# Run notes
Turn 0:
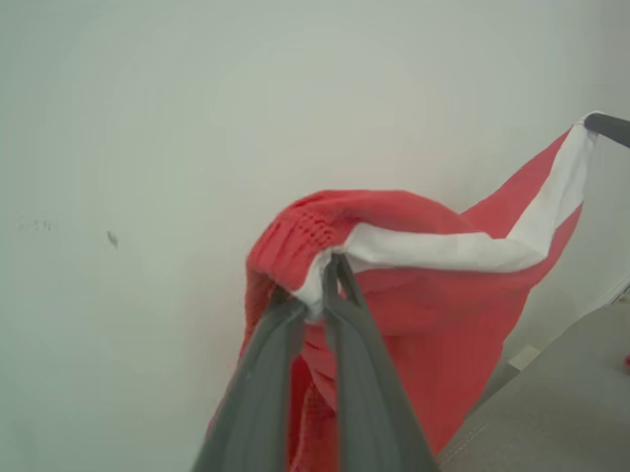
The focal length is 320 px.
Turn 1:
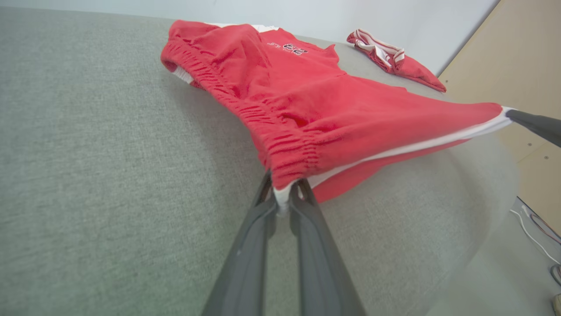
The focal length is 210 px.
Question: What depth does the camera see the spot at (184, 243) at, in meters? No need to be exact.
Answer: 0.12 m.

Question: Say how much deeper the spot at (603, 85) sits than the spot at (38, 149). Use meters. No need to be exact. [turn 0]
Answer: 0.37 m.

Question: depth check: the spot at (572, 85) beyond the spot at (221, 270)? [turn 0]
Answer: Yes.

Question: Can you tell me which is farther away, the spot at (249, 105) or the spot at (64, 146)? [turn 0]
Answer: The spot at (249, 105).

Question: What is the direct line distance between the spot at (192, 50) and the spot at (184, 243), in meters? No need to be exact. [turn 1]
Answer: 0.15 m.

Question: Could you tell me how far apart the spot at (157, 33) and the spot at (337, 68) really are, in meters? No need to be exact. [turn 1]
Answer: 0.25 m.

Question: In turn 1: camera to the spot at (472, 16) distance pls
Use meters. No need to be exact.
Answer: 0.93 m.

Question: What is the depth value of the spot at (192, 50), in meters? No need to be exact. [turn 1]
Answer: 0.17 m.

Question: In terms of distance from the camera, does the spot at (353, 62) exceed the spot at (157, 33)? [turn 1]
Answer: Yes.

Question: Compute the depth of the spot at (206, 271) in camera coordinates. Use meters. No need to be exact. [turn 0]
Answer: 0.24 m.

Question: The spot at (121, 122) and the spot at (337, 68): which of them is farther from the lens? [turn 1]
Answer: The spot at (337, 68).

